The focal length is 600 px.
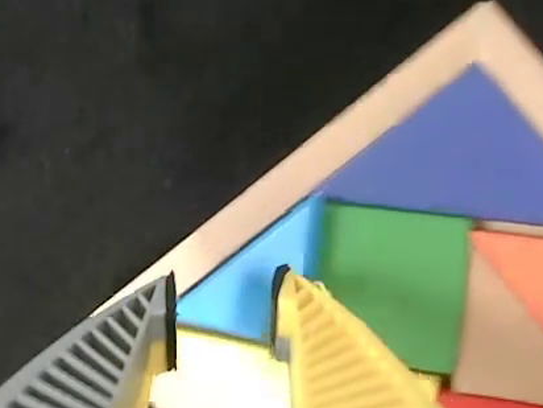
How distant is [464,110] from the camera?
0.458ft

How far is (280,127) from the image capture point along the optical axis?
0.494ft

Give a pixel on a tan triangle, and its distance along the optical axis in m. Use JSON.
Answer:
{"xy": [502, 337], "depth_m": 0.139}

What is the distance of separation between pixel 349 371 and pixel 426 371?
0.152ft

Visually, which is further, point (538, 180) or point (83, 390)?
point (538, 180)

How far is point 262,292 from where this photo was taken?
0.464 ft

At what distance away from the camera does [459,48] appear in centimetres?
14.0

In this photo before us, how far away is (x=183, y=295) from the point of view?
14.5cm

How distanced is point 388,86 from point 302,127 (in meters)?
0.02

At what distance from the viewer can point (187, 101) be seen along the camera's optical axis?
0.498 feet

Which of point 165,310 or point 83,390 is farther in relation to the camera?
point 165,310

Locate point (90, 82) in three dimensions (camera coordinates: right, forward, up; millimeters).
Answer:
(-47, 153, 32)

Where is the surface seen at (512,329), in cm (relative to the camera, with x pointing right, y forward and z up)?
(5.2, 13.9, -2.7)

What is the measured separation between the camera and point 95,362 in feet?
0.32

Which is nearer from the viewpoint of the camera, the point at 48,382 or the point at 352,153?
the point at 48,382

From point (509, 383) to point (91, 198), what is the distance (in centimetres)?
10.8

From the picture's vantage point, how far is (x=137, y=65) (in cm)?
15.2
